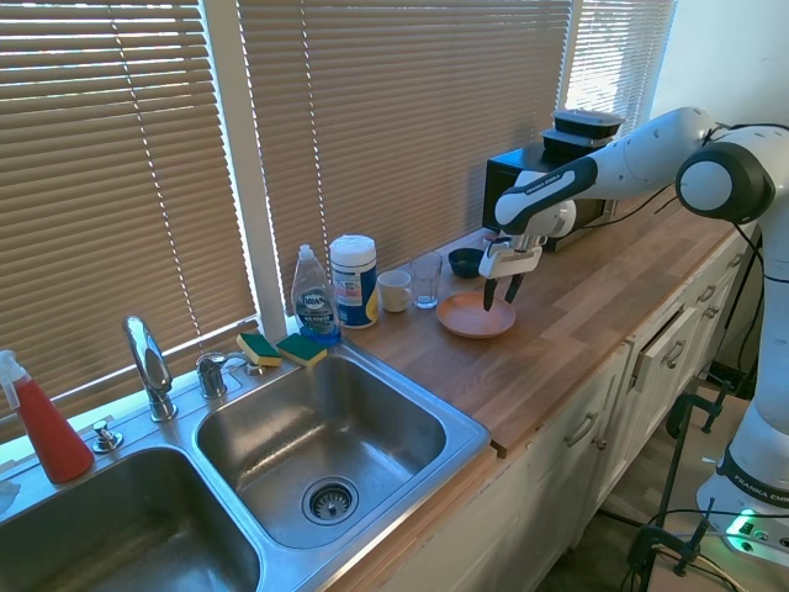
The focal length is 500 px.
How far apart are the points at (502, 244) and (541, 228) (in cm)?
13.5
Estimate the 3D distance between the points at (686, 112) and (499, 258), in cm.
47.9
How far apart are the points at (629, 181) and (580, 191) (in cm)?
8.1
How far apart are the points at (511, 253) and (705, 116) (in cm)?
49.3
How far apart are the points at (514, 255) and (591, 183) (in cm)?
33.9
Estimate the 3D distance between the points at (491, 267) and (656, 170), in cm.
41.7
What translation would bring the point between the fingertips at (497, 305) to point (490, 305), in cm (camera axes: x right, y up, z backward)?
-2.7, 0.1, 4.4
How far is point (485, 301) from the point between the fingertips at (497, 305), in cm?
5.3
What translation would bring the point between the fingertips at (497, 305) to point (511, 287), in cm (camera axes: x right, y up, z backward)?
3.7, 4.4, -0.9
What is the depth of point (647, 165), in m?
0.797
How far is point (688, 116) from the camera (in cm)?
74.4
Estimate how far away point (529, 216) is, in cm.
97.9
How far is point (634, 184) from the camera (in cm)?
83.5
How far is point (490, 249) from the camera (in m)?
1.127
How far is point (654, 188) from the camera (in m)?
0.834
